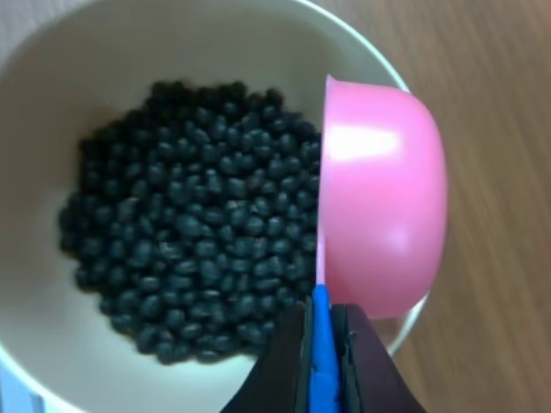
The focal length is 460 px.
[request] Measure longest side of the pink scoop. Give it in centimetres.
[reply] I'd say 6.8 centimetres.
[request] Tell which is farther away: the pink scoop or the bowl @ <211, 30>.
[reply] The bowl sits farther back.
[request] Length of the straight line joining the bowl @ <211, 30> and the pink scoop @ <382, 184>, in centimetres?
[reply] Straight line: 12.2 centimetres.
